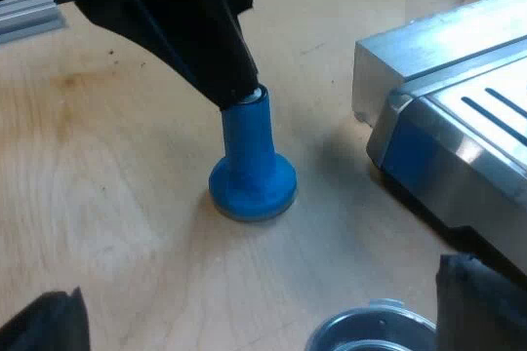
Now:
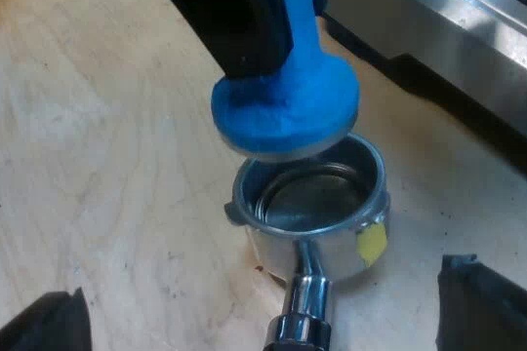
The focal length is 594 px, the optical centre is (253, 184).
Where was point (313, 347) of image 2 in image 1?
out of view
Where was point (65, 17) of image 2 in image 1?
[127, 140]
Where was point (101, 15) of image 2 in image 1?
[162, 142]
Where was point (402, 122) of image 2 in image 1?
hidden
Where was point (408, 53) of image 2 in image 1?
[470, 225]
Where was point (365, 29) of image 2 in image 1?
[426, 193]
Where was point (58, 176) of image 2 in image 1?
[102, 313]
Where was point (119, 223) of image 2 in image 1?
out of view
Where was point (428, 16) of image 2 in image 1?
[496, 195]
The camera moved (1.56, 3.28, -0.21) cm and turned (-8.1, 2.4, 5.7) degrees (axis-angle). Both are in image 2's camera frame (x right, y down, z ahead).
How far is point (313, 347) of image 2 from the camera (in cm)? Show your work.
Same point in image 1: out of view, so can't triangulate
Depth ≈ 20.0 cm
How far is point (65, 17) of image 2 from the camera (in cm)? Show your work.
Same point in image 1: (127, 140)
Lens distortion: small
Without the rotation = (127, 140) rotated by (8.1, -2.4, -5.7) degrees = (90, 68)
Disparity in y = 68 - 17 = 51 px
Pixels from centre = 68 - 184 = -116 px
Depth = (focal length · move down - pixels from centre · move ahead) / disparity = (594 · 3.28 - (-116) · (-0.21)) / 51 = (1948.32 - 24.36) / 51 = 1923.96 / 51 = 37.7 cm
